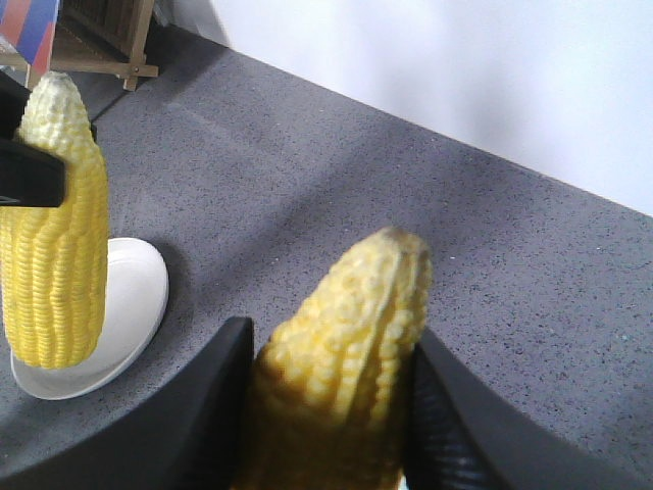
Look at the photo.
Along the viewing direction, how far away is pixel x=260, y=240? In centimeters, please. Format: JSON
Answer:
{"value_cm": 58.1}
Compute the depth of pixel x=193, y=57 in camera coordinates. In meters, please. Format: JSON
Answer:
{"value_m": 0.883}
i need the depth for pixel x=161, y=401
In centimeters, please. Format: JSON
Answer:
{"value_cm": 7.9}
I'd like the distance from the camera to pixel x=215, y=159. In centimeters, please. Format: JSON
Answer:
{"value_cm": 69.9}
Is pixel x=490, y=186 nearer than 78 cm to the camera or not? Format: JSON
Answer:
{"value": true}
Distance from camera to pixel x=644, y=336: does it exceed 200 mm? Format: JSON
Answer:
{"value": true}
